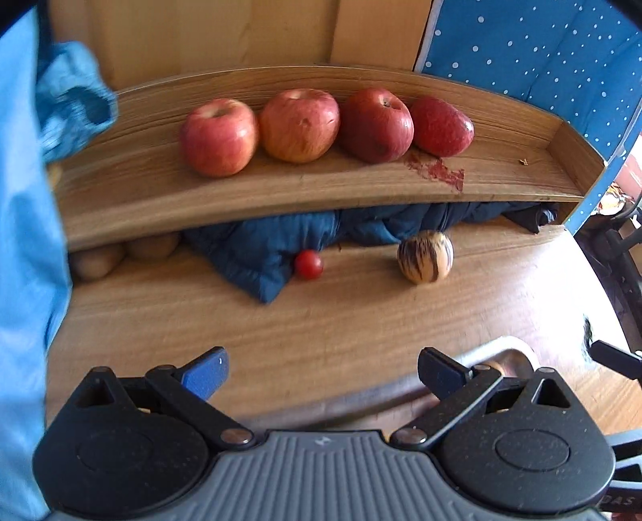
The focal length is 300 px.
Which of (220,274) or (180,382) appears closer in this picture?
(180,382)

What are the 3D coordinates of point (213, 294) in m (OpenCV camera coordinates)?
(-0.092, 0.014, 0.237)

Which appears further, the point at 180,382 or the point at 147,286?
the point at 147,286

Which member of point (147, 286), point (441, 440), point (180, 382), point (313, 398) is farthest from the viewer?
point (147, 286)

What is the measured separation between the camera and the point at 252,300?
0.785ft

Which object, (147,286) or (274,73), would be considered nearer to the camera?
(274,73)

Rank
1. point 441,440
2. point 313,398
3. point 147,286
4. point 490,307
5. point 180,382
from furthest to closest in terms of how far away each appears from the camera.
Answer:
point 490,307 → point 147,286 → point 313,398 → point 180,382 → point 441,440

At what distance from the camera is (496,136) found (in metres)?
0.314

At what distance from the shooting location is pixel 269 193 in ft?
0.702

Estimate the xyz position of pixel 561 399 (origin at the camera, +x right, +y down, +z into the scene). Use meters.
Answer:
(0.078, 0.040, 0.067)

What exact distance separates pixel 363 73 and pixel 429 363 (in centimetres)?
25.0

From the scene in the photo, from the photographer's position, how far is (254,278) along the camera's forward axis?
0.777 ft

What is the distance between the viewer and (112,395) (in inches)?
2.60

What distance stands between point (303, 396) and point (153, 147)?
255 mm

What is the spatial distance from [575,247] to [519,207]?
0.469ft

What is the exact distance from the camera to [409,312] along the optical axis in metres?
0.250

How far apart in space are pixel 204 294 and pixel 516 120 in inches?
16.79

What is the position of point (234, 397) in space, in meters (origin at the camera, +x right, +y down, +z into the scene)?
(-0.064, 0.087, 0.196)

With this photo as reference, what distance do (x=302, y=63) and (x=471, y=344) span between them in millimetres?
294

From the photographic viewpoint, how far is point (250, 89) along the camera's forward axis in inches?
8.54

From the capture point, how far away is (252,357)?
21.4cm

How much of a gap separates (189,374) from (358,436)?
66 millimetres

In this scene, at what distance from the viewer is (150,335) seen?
0.210 meters
